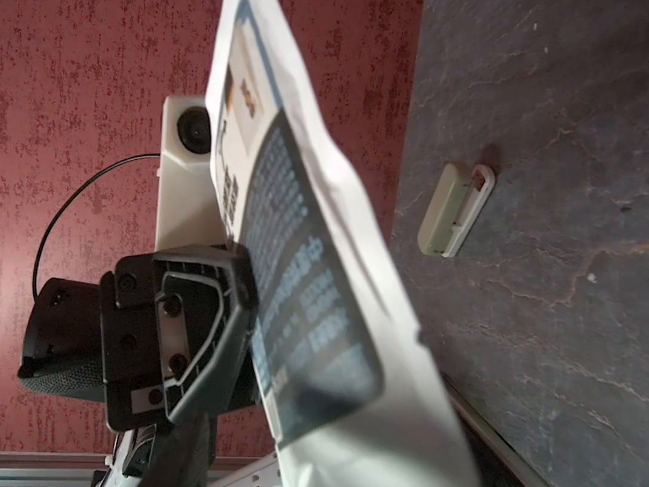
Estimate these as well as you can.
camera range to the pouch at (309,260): 0.09 m
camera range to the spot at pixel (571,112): 0.33 m
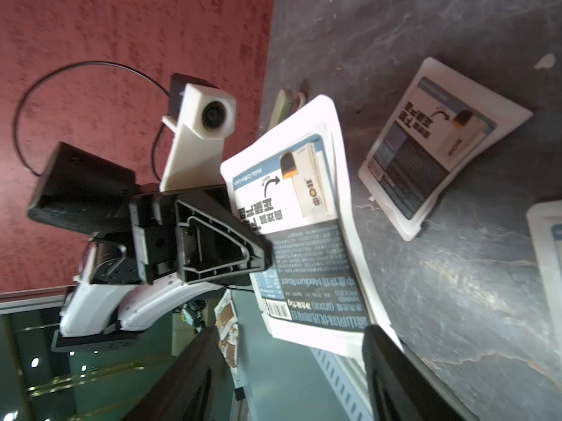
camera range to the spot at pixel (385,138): 0.24 m
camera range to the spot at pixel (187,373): 0.07 m
